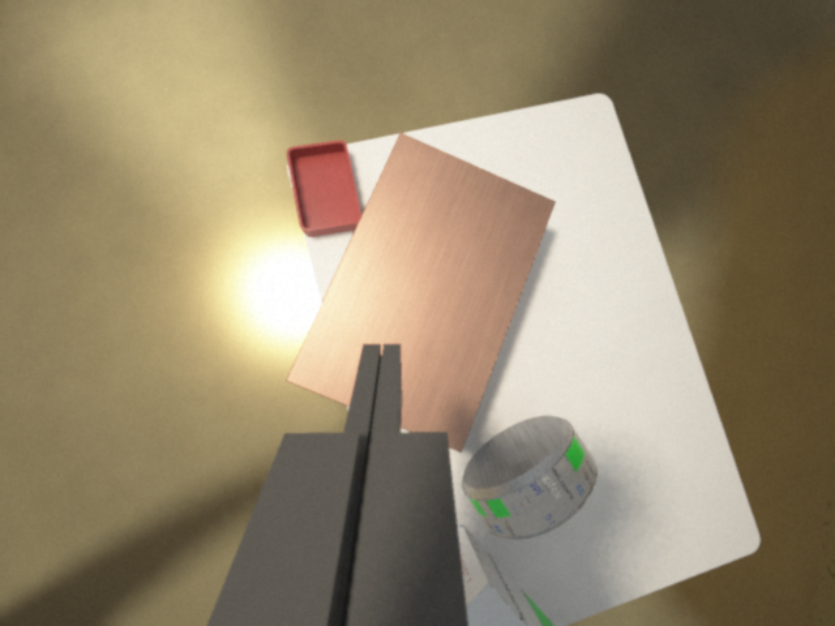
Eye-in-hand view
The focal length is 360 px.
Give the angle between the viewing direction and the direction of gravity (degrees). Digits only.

8

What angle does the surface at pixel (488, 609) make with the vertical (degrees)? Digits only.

90

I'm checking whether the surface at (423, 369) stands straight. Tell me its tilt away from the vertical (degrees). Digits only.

90

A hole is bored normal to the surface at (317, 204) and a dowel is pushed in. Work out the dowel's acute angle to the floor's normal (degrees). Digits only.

0

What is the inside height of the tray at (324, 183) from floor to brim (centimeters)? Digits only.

1.3

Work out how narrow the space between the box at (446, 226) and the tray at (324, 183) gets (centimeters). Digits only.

0.7

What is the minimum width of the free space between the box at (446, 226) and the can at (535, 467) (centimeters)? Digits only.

1.9

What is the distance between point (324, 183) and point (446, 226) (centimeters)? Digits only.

11.6

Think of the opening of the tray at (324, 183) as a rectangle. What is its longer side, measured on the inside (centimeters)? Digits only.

6.5

